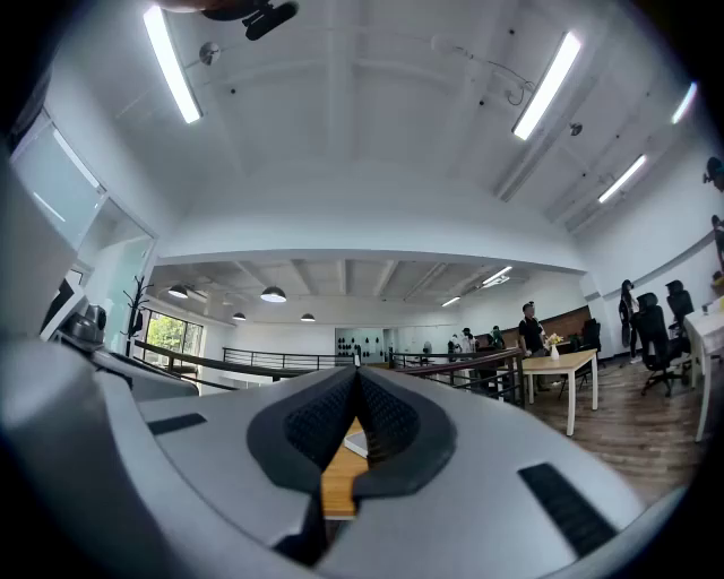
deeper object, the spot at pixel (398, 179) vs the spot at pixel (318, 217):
The spot at pixel (398, 179).
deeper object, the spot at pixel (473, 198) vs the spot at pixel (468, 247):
The spot at pixel (473, 198).
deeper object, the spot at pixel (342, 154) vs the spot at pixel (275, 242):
The spot at pixel (342, 154).
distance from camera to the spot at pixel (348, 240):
6.2 ft.
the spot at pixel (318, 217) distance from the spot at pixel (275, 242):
1.9 ft.
